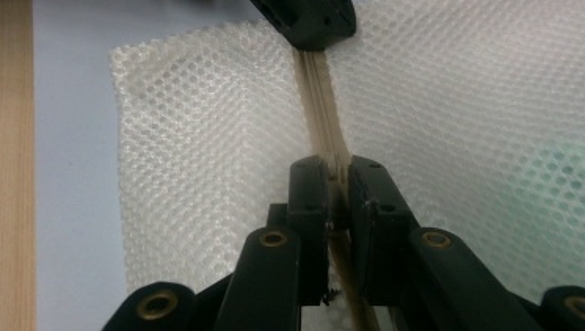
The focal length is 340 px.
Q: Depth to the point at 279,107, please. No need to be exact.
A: Around 5 in
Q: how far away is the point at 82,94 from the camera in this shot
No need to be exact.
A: Around 6 in
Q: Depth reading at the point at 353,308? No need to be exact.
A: Around 4 in
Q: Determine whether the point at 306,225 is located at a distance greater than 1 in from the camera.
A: Yes
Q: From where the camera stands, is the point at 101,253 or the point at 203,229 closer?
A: The point at 203,229
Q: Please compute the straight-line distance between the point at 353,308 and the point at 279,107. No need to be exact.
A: Around 3 in
